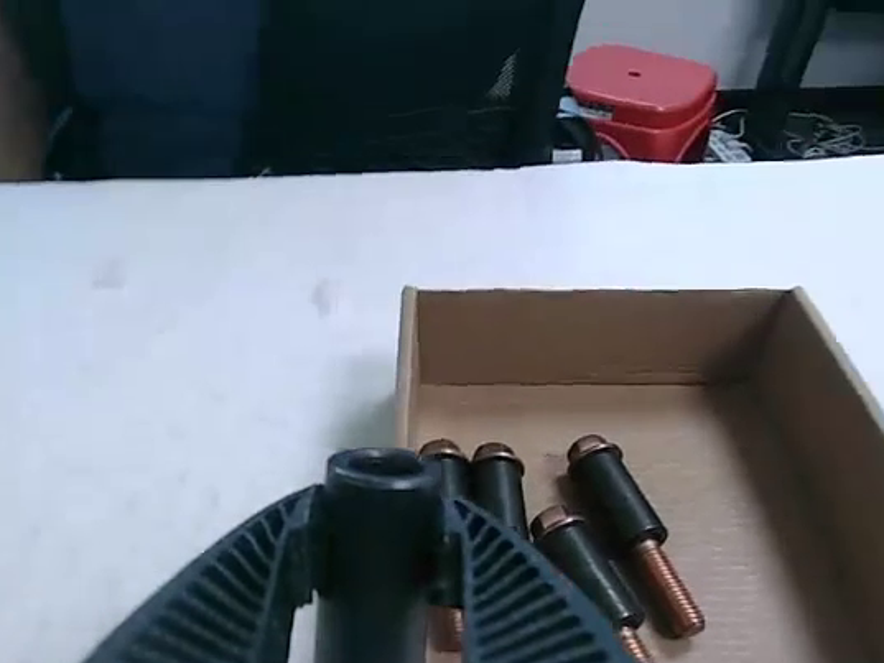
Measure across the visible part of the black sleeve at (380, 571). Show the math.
Real span ≈ 2.1 cm
Edges: (317, 567), (438, 576)
Span in pixels = √((438 − 317)² + (576 − 567)²) = 121 px
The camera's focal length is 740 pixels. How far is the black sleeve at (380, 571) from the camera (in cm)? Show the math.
Depth = focal length × real span / span in pixels = 740 × 2.1 / 121 = 12.8 cm
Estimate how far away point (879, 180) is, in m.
0.440
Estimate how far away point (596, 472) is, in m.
0.262
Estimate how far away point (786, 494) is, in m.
0.271
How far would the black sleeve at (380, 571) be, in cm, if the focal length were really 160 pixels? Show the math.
Depth = focal length × real span / span in pixels = 160 × 2.1 / 121 = 2.8 cm
